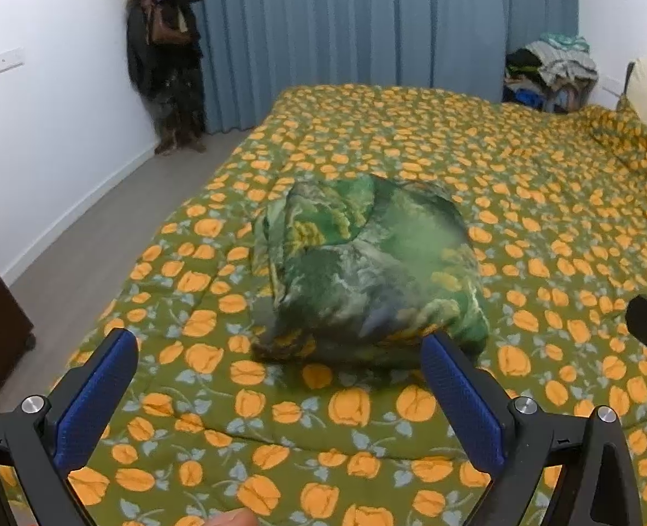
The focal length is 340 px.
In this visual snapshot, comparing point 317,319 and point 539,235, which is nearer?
point 317,319

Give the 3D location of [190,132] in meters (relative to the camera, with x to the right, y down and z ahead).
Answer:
(-0.971, -0.964, 2.226)

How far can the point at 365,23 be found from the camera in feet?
5.863

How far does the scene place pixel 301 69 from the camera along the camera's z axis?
6.741 ft

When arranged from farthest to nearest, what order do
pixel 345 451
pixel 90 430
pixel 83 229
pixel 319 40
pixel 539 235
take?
pixel 319 40, pixel 83 229, pixel 539 235, pixel 345 451, pixel 90 430

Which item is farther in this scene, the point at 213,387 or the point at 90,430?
the point at 213,387

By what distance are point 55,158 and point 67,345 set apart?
3.458ft

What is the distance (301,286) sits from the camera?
0.301 meters

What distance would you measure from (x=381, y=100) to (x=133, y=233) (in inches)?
50.73

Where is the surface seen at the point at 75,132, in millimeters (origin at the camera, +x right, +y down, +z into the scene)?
(-1353, -708, 1390)

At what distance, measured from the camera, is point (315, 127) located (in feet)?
3.314

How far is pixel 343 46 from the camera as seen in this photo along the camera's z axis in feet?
6.265

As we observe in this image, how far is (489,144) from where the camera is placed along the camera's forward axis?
94.8 centimetres

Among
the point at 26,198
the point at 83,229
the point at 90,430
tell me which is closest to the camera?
the point at 90,430

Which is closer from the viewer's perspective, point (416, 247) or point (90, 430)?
point (90, 430)

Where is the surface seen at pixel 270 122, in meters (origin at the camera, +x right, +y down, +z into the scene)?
(-0.159, -0.443, 0.991)

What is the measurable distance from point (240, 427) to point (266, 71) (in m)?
2.359

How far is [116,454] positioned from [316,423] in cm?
21.3

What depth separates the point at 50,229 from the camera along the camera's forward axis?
52.57 inches

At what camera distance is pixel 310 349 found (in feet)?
1.108

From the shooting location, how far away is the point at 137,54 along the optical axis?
62.84 inches

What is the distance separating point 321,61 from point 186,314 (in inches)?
83.87

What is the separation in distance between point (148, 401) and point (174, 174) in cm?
186.8
